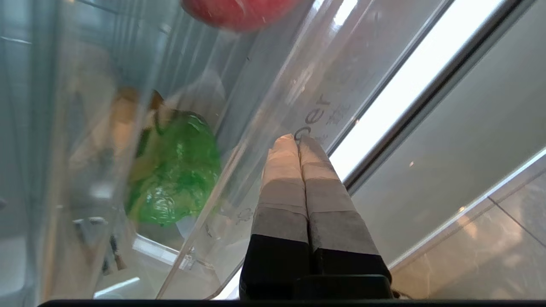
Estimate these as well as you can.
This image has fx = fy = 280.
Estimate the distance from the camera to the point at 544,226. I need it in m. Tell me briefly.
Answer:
Its depth is about 0.71 m.
